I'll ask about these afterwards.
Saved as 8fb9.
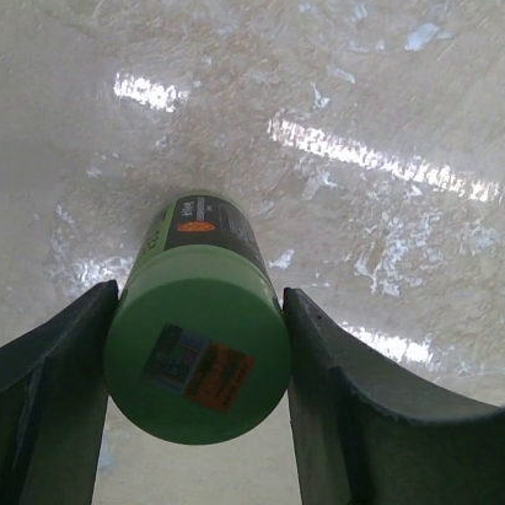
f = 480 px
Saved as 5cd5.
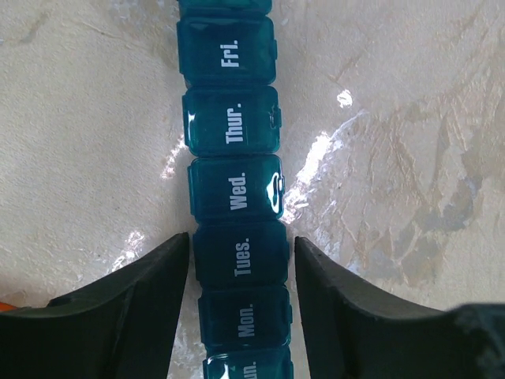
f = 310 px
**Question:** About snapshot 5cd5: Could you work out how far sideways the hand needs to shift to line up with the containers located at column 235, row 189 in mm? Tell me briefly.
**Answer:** Just about 1 mm to the left.

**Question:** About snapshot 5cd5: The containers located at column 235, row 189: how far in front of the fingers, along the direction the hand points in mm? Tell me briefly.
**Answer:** 6 mm ahead.

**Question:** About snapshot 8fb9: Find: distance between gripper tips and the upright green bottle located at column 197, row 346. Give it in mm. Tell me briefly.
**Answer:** About 28 mm straight-line.

